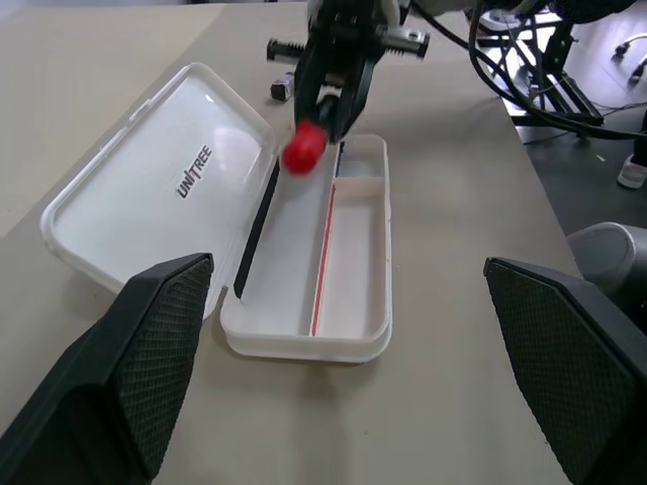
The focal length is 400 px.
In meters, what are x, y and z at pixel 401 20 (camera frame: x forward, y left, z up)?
(0.275, -0.055, 0.155)

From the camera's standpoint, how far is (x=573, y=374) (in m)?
0.07

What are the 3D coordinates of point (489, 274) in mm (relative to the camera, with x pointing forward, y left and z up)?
(103, -43, -8)

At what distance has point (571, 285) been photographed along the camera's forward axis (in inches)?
2.93

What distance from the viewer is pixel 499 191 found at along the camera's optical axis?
0.958ft

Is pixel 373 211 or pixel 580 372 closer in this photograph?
pixel 580 372

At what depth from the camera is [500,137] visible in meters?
0.35

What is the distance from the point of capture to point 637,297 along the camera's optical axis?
0.37 m

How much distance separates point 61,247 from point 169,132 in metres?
0.09

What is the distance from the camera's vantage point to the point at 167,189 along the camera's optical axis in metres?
0.21

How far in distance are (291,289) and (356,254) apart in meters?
0.05

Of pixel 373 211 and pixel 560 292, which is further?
pixel 373 211

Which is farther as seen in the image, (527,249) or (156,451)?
(527,249)

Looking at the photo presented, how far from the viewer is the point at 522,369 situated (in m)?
0.09

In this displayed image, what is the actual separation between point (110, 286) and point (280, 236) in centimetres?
10.6

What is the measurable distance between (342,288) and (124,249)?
0.11 meters

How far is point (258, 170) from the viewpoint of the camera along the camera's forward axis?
27.9 centimetres

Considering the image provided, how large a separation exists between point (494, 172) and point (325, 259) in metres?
0.16

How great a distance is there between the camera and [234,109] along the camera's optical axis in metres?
0.28

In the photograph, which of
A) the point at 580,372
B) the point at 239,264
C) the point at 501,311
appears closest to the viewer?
the point at 580,372

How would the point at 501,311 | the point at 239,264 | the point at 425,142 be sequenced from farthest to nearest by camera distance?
the point at 425,142, the point at 239,264, the point at 501,311

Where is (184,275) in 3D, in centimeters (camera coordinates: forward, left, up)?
(8.4, 2.9, -0.6)

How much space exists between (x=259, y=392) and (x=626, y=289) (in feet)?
1.20
